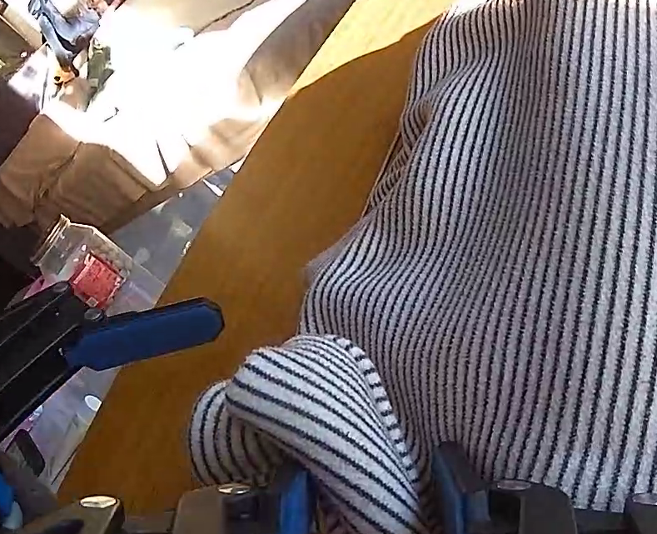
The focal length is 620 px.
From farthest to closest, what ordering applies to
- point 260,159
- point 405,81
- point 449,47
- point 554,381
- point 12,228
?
point 12,228 → point 260,159 → point 405,81 → point 449,47 → point 554,381

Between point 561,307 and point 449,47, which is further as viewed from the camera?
point 449,47

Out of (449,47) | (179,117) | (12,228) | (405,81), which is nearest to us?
(449,47)

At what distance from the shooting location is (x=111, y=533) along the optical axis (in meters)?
0.08

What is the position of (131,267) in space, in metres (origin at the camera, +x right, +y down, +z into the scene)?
(-0.302, -0.003, 0.921)

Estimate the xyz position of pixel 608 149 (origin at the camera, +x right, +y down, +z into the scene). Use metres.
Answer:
(0.079, -0.035, 0.162)

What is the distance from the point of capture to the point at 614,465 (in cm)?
11.7

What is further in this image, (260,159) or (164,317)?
(260,159)

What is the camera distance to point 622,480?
115 millimetres

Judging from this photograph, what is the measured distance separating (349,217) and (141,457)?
17.1cm

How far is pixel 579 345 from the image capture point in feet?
0.45

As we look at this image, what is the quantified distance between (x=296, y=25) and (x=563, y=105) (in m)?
1.07

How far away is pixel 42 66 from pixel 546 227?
2.95m

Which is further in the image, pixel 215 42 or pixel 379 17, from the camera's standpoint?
pixel 215 42

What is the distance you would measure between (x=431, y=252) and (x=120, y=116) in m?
1.79

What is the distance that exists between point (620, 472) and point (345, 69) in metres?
0.42

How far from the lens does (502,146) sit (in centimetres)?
20.1

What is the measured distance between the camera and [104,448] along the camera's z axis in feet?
1.16

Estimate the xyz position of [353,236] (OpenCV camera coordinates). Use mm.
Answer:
(10, -12, 241)

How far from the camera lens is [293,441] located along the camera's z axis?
13.3 cm

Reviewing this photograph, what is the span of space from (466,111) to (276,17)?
43.65 inches

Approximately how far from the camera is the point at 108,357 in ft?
0.69

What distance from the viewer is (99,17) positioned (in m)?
2.32
